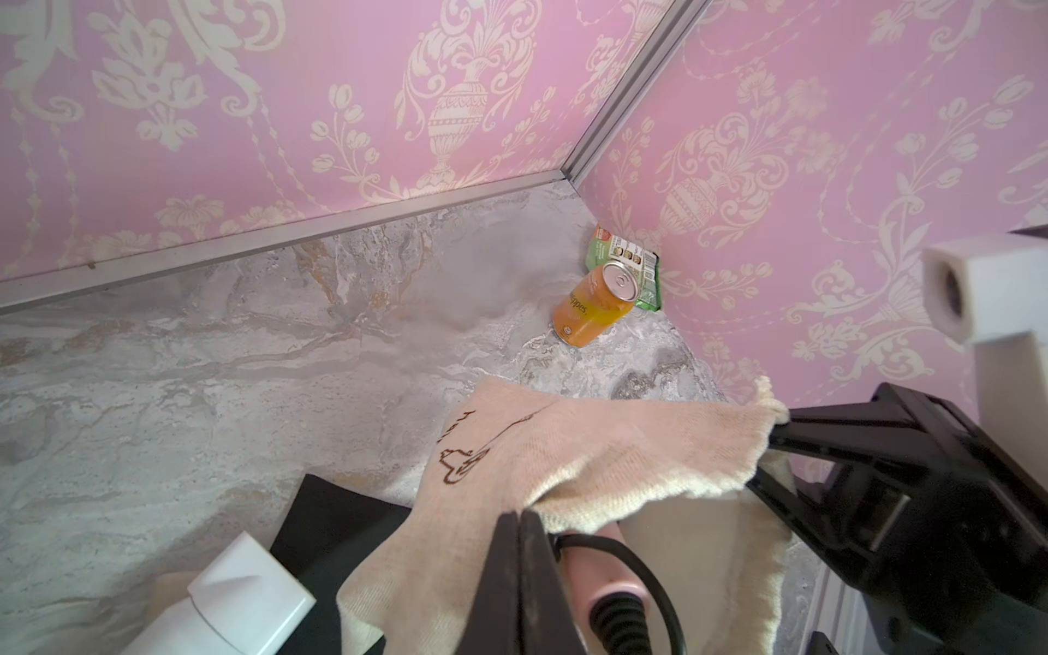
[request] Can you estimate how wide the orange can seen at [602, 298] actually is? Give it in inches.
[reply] ~2.4 in.
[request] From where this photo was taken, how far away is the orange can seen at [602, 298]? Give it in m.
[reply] ~0.429 m.
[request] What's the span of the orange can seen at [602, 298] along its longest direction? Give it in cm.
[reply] ~11.9 cm.
